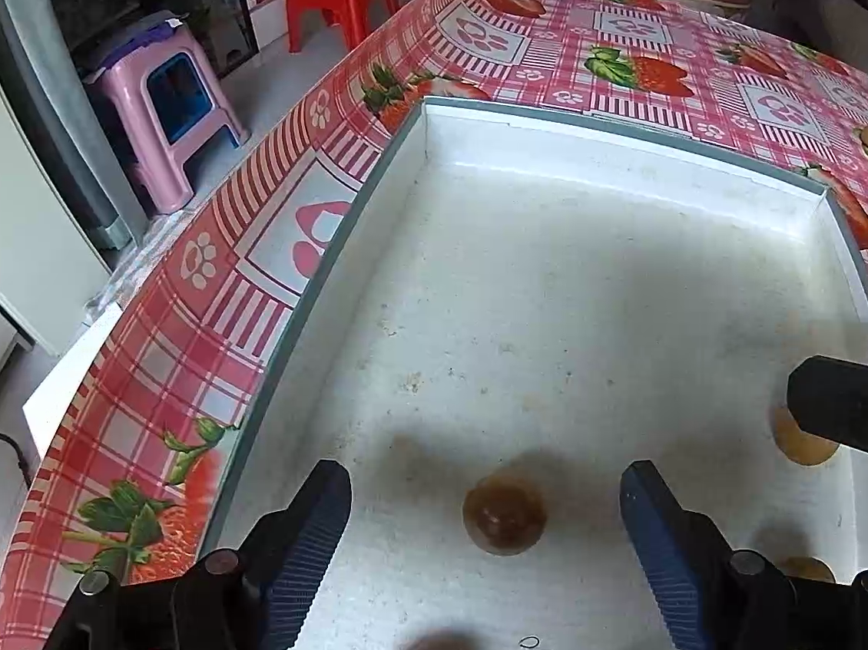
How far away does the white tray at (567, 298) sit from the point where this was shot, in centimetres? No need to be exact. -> 18 centimetres, roughly.
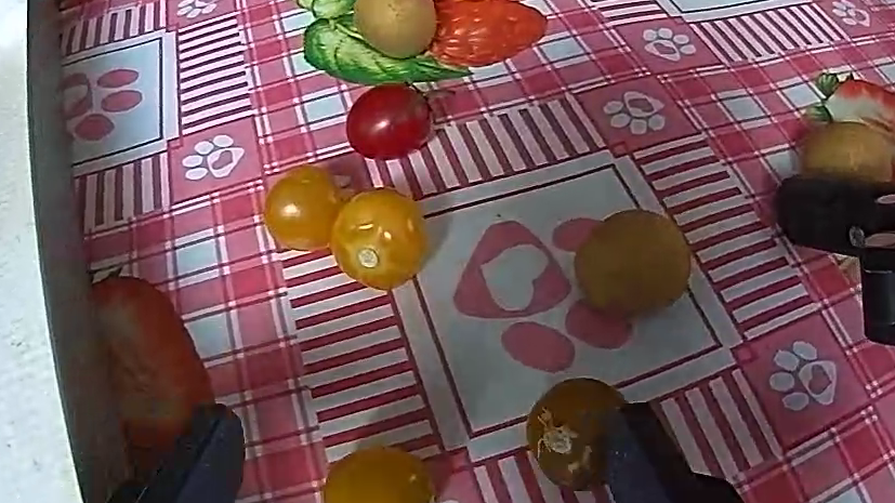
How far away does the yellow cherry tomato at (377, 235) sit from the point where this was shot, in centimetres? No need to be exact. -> 15 centimetres, roughly.
